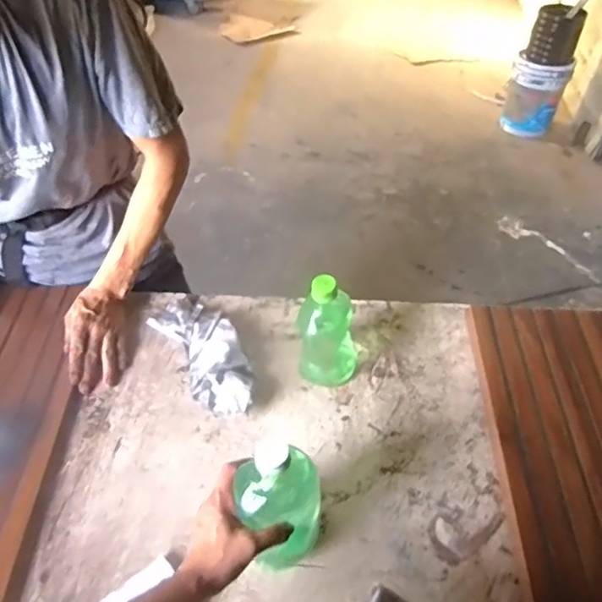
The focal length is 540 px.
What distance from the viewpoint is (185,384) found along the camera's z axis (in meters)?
0.795

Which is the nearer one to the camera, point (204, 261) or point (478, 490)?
point (478, 490)

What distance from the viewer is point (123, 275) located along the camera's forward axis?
0.850 m

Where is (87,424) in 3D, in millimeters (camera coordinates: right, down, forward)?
(-293, 169, 746)

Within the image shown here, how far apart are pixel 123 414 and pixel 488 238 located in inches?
78.85

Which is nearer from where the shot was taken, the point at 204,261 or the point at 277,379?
the point at 277,379

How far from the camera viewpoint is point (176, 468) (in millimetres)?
704

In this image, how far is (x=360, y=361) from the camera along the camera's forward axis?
0.822 meters

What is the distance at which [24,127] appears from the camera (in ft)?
2.258

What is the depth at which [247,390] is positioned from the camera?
2.407 ft

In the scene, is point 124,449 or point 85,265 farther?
point 85,265

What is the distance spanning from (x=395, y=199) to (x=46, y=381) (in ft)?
6.633

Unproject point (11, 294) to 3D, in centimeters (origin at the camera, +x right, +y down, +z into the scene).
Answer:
(-47.9, -1.0, 89.9)

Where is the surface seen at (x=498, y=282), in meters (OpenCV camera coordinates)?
(0.790, -0.073, 2.172)

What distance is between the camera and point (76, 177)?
794 millimetres

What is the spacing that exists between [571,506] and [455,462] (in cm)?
14.3

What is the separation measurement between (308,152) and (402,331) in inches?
79.69

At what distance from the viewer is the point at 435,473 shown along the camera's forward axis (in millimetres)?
699

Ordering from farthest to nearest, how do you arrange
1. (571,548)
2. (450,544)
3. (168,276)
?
(168,276), (450,544), (571,548)

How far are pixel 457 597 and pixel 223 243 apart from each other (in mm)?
1716

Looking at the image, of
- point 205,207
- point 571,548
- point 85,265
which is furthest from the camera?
point 205,207

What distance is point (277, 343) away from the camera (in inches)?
33.31

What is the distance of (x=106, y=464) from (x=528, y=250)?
2.086m
